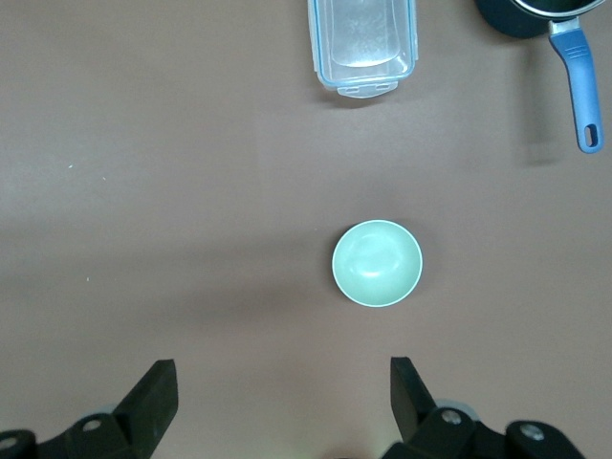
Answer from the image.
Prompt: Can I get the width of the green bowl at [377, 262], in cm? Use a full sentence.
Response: From the image, the width of the green bowl at [377, 262] is estimated at 13.9 centimetres.

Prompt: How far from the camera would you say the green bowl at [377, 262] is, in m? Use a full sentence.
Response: From the lens, the green bowl at [377, 262] is about 0.602 metres away.

